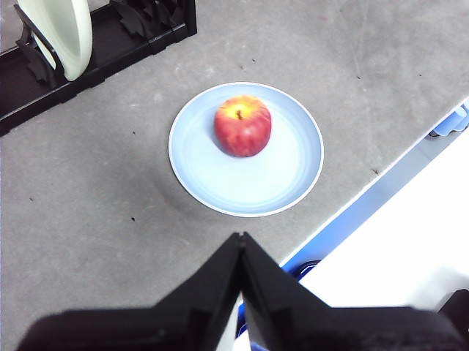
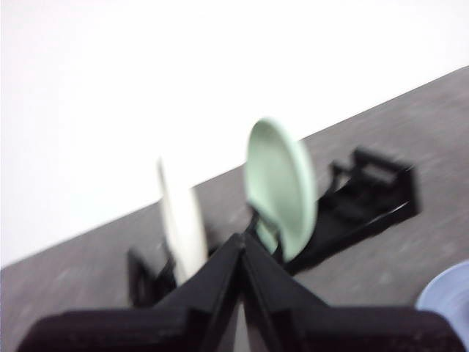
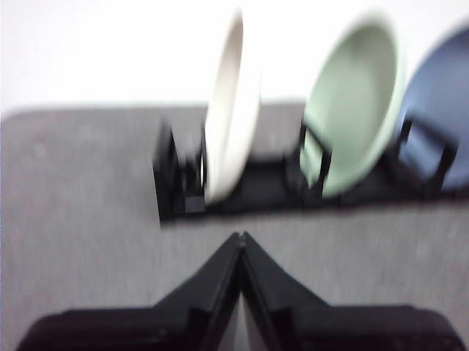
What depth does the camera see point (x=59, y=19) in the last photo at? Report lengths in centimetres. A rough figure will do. 62 cm.
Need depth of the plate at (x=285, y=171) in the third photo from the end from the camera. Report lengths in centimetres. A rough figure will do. 43 cm.
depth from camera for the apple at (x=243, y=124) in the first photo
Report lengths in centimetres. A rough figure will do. 41 cm.
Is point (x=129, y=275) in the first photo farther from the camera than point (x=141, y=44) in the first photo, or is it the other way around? Point (x=141, y=44) in the first photo.
